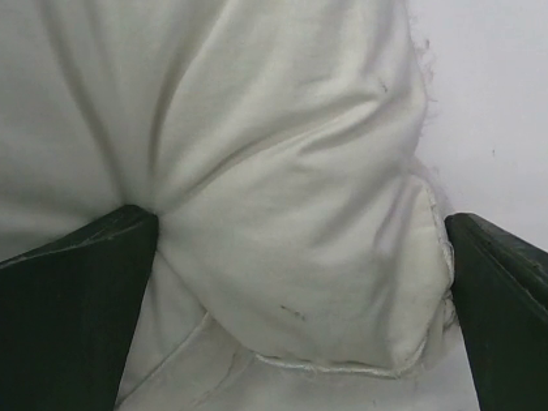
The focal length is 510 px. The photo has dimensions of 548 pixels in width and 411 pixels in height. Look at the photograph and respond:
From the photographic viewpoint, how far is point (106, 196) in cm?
13.7

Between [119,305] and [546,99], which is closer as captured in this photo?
[119,305]

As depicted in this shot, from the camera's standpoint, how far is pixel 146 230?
0.472 ft

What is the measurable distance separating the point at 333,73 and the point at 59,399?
0.089m

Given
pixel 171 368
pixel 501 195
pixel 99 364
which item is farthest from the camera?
pixel 501 195

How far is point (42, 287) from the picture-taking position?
3.69 inches

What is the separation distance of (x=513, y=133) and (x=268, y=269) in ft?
0.648

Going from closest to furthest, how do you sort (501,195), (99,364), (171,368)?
(99,364) → (171,368) → (501,195)

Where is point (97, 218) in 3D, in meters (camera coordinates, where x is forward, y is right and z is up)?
(0.137, -0.046, -0.004)

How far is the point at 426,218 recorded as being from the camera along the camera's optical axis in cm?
13.0

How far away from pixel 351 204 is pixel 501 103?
19.5cm

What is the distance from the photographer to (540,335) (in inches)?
3.52

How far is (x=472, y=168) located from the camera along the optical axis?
0.247 meters

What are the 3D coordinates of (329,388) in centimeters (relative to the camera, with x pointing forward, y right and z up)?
(19.9, 2.2, -7.0)

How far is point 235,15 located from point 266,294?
0.067 meters

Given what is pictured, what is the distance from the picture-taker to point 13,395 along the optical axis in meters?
0.085

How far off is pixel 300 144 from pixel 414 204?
36 mm

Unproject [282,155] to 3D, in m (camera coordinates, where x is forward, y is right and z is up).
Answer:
(0.116, 0.002, 0.011)

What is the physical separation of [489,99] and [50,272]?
24.7 centimetres

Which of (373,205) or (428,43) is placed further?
(428,43)

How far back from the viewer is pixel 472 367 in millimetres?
125

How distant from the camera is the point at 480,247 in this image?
0.119 m

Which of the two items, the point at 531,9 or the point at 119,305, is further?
the point at 531,9
